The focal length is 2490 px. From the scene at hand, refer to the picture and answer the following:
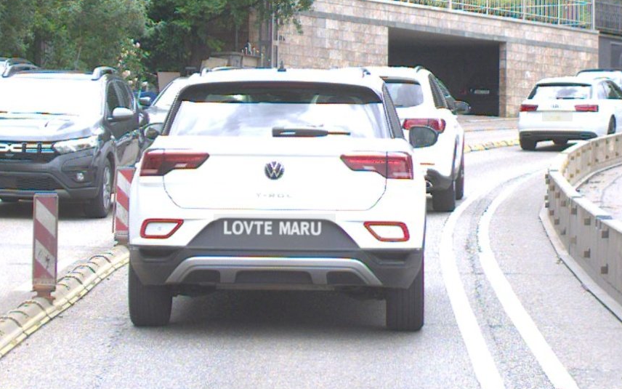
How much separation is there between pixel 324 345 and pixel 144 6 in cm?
3381

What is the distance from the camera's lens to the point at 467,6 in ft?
258

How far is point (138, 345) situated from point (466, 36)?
190ft

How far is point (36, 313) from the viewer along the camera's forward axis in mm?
15228

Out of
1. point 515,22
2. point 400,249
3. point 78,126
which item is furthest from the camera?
point 515,22

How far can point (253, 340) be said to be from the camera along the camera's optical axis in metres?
14.4

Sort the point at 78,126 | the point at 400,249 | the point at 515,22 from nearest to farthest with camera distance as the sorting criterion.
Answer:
the point at 400,249, the point at 78,126, the point at 515,22

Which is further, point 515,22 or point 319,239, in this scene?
point 515,22

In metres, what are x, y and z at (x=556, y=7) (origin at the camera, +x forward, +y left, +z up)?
(72.75, -7.20, 5.43)

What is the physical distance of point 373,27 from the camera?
2530 inches

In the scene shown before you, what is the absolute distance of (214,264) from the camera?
13.8 meters

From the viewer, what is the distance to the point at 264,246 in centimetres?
1379

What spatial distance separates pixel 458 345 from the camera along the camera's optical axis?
47.2 feet

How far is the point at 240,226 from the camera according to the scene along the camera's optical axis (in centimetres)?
1378

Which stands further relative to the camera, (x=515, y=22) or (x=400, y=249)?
(x=515, y=22)

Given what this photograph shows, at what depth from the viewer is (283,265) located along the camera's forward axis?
13807mm

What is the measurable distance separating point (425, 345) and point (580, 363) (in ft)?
3.54

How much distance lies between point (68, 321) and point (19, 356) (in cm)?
193

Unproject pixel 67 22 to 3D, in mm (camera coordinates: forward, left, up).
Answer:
(47368, 4649, 3258)

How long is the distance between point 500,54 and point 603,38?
4.31m

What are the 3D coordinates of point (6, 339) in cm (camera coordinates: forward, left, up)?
(1312, 160, -75)

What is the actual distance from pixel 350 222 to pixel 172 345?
1239 millimetres
